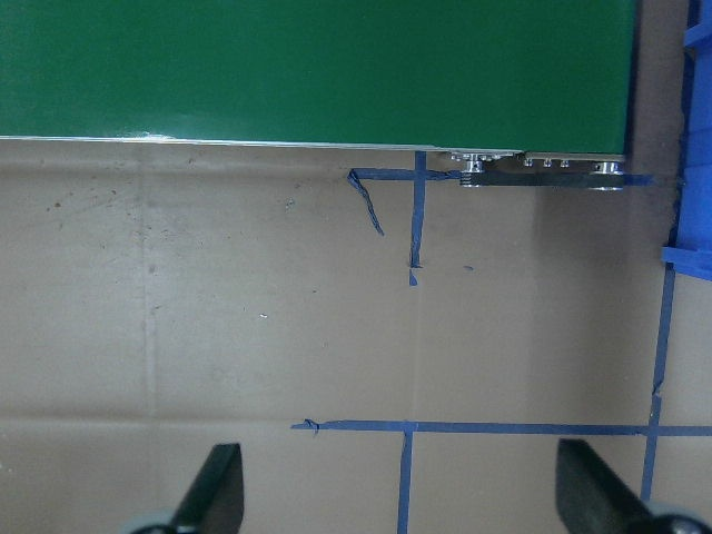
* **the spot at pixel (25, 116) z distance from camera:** 39.3 cm.
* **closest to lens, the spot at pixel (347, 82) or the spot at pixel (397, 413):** The spot at pixel (347, 82).
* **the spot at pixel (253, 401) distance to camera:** 49.6 cm.
